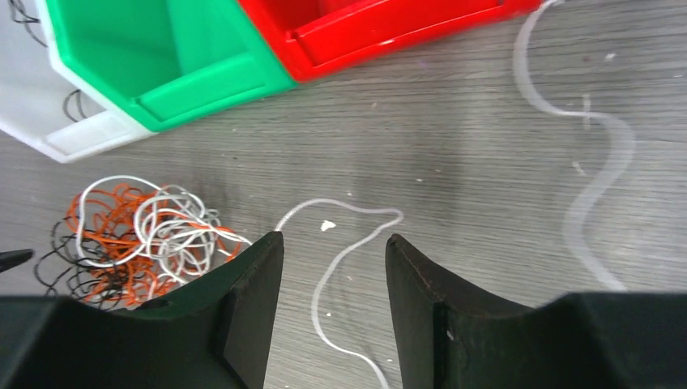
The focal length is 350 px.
The surface at (539, 226) sits 18 cm from the camera.
Depth-wise, of the surface at (351, 207) and the surface at (634, 214), the nearer is the surface at (634, 214).
Along the camera's viewing axis, the surface at (262, 20) is 16 cm out.
From the look of it, the surface at (375, 351) is 23 cm from the camera.
